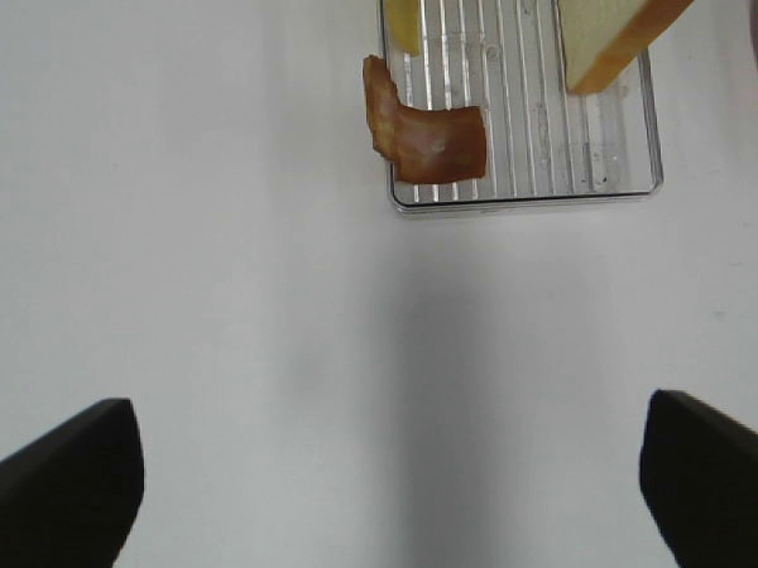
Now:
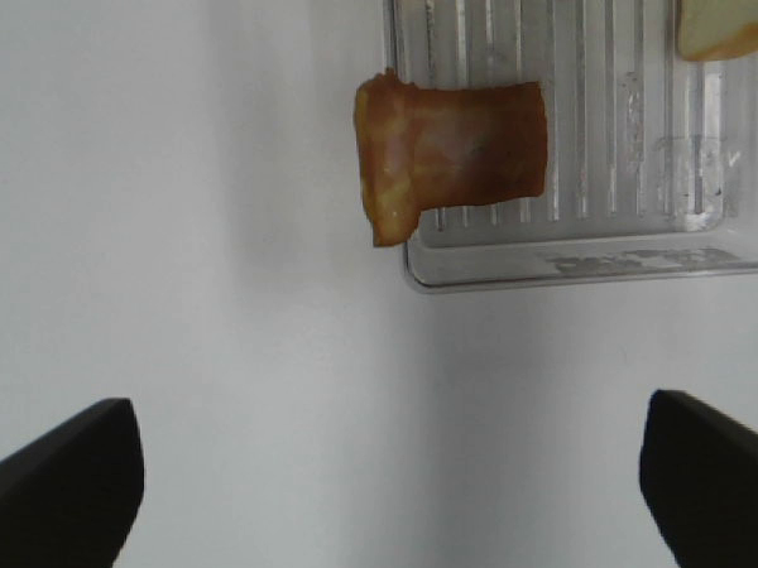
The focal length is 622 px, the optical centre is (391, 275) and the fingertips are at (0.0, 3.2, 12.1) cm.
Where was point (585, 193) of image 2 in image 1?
[513, 179]
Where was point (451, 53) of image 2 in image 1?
[422, 89]
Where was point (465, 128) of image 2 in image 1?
[431, 134]
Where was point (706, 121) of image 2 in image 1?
[591, 134]
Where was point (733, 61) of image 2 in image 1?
[603, 94]
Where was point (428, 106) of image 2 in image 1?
[408, 116]
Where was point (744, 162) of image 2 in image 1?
[620, 161]
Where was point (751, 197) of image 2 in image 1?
[625, 181]
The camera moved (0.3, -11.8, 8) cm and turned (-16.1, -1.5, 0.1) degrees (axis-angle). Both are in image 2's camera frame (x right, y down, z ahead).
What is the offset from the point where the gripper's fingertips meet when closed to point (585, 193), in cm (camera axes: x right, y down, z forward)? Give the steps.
Match in image 1: (513, 179)
Lens distortion: small
Without the rotation = (513, 179) rotated by (16.1, 1.5, -0.1) degrees = (542, -15)
Parallax in y = -15 − 193 = -208 px
Pixels from centre = -15 − 275 = -290 px
Depth = (focal length × move down − pixels from centre × move ahead) / parallax = (622 × (-11.8) − (-290) × 8) / (-208) = (-7339.6 − (-2320)) / (-208) = -5019.6 / (-208) = 24.1 cm
Right of the camera = (x − centre x) × depth / focal length = (585 − 391) × 24.1 / 622 = 7.5 cm
Down from the camera = (y − centre y) × depth / focal length = (193 − 275) × 24.1 / 622 = -3.2 cm
Offset = (right, down, depth) − fingertips = (7.5, -3.2, 24.1) − (0.0, 3.2, 12.1) = (7.5, -6.4, 12.0) cm
Is that point where the fingertips would close? no
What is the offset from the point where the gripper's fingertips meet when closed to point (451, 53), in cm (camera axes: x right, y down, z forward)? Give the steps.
Match in image 1: (422, 89)
Lens distortion: small
Without the rotation = (422, 89) rotated by (16.1, 1.5, -0.1) degrees = (443, -126)
Parallax in y = -126 − 53 = -179 px
Pixels from centre = -126 − 275 = -401 px
Depth = (focal length × move down − pixels from centre × move ahead) / parallax = (622 × (-11.8) − (-401) × 8) / (-179) = (-7339.6 − (-3208)) / (-179) = -4131.6 / (-179) = 23.1 cm
Right of the camera = (x − centre x) × depth / focal length = (451 − 391) × 23.1 / 622 = 2.2 cm
Down from the camera = (y − centre y) × depth / focal length = (53 − 275) × 23.1 / 622 = -8.2 cm
Offset = (right, down, depth) − fingertips = (2.2, -8.2, 23.1) − (0.0, 3.2, 12.1) = (2.2, -11.4, 11.0) cm
Is that point where the fingertips would close? no
